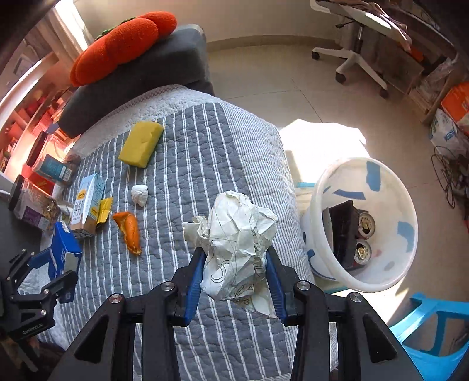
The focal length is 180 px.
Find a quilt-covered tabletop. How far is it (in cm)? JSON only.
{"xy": [211, 152], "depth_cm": 28.7}
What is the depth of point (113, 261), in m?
0.246
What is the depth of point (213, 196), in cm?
25.9
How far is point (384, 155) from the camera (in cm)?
54.4
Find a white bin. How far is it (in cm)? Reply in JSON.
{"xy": [322, 187], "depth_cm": 20.2}
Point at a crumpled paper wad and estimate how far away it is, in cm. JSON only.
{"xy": [239, 237], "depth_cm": 10.3}
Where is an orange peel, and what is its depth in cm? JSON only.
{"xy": [129, 231], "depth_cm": 24.1}
